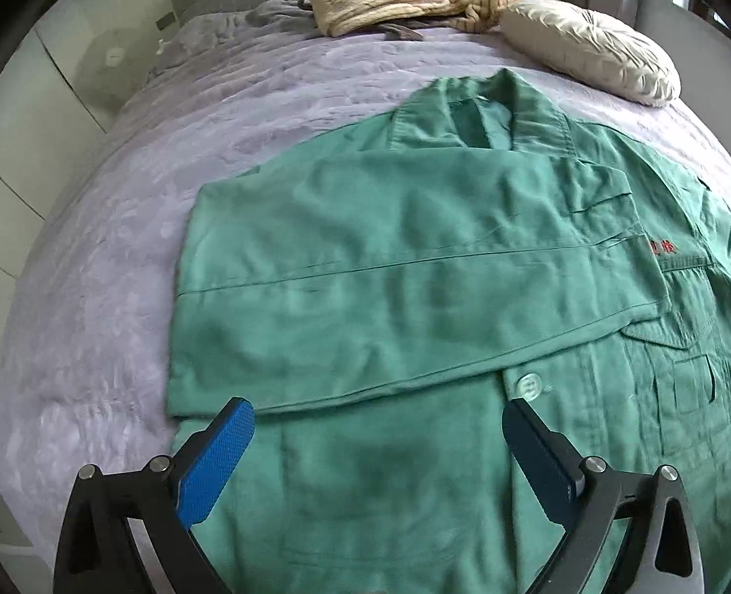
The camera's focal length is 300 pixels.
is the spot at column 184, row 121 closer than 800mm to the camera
Yes
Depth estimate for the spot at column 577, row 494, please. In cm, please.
4.9
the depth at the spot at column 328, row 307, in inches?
7.3
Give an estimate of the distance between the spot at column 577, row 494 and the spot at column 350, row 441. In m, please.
0.121
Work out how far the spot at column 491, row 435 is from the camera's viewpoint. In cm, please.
13.5
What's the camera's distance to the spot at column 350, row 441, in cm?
14.9
